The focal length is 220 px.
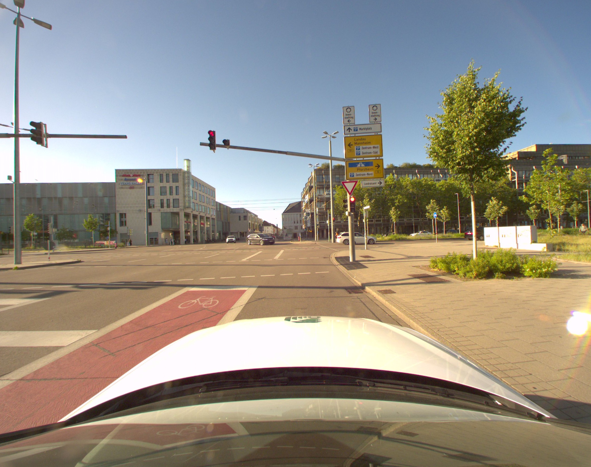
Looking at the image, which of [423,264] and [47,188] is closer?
[423,264]

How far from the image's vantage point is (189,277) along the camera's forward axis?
309 inches

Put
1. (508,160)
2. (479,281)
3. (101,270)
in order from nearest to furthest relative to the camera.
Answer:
(479,281), (508,160), (101,270)

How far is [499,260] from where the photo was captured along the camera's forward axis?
645cm

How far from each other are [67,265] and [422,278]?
1687 cm

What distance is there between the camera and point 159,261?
1350 centimetres

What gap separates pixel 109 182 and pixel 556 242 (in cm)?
8373

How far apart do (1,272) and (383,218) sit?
74.6 meters

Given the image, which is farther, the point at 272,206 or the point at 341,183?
the point at 272,206

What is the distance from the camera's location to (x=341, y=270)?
8715 millimetres

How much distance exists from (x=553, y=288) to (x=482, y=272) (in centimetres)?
140

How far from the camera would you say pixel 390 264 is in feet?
30.5

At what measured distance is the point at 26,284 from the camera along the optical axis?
23.2 feet

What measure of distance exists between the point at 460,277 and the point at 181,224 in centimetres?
6693

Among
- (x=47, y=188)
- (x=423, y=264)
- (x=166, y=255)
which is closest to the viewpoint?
(x=423, y=264)

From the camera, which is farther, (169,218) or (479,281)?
(169,218)

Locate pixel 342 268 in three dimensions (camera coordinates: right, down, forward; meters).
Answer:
(1.78, 1.49, 9.25)

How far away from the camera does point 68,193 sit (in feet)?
195

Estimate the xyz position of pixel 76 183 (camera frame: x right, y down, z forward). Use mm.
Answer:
(-60192, -13063, 59708)

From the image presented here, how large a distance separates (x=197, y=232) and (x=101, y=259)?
59.3 m

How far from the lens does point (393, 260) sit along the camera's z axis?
10275mm

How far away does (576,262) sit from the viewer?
25.0ft

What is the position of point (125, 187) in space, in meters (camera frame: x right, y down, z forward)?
(-47.62, -12.05, 60.31)
